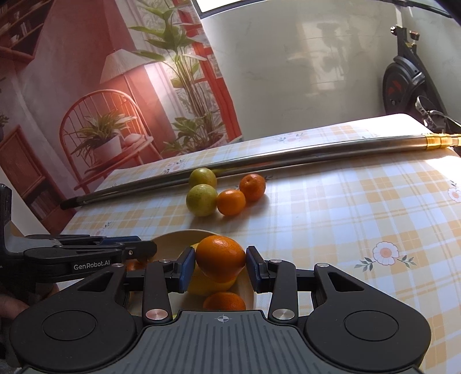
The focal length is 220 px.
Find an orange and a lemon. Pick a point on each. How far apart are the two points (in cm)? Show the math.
Orange: pixel (231, 201), depth ≈ 28.9 cm
Lemon: pixel (200, 199), depth ≈ 29.8 cm
Difference across the image ≈ 4.2 cm
Depth difference = 29.8 − 28.9 = 0.9 cm
Total distance = √(difference across the image² + depth difference²) = √(4.2² + 0.9²) = 4.3 cm
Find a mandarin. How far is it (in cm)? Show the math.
Pixel: (219, 256)
Opposite edges: (199, 242), (239, 272)
Apparent size = √((239 − 199)² + (272 − 242)²) = 50 px
Physical size ≈ 3.1 cm
Distance = focal length × physical size / apparent size = 220 × 3.1 / 50 = 13.6 cm
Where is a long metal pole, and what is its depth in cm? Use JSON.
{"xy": [389, 144], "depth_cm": 26.7}
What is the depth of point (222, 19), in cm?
95.8
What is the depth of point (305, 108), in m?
1.257
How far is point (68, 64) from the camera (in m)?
0.625
